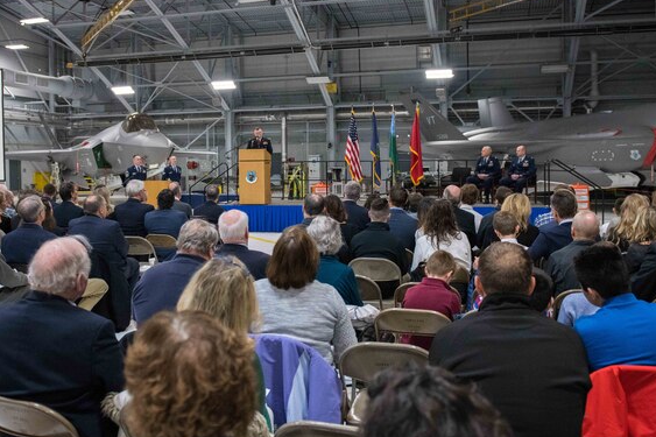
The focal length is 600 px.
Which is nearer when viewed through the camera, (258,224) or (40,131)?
(258,224)

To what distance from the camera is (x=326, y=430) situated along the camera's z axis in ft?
6.06

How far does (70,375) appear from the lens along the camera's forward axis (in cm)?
219

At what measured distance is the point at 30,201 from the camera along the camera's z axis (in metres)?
4.86

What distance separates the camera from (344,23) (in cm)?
2438

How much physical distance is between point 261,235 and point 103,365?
10.1 meters

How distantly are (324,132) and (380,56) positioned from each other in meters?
3.95

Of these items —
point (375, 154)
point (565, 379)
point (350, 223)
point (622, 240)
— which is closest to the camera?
point (565, 379)

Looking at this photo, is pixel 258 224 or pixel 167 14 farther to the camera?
pixel 167 14

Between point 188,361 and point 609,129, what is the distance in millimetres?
18019

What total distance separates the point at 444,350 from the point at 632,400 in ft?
2.20

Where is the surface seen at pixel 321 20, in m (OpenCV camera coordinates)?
(-0.27, -7.62, 22.91)

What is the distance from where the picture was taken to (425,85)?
2462cm

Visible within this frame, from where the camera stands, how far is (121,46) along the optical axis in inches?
1033

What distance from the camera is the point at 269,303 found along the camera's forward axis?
299cm

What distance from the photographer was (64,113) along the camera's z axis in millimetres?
27530

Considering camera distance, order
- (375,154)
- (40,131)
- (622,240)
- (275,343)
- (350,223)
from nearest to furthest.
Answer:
(275,343) → (622,240) → (350,223) → (375,154) → (40,131)

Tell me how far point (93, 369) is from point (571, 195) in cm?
430

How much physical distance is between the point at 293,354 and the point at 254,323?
207mm

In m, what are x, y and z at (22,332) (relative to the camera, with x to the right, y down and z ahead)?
(-1.13, 0.42, 2.20)

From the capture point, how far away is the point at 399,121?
83.1ft

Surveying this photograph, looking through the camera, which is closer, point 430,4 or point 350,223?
point 350,223

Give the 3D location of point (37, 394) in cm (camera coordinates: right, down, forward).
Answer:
(-106, 64, 218)
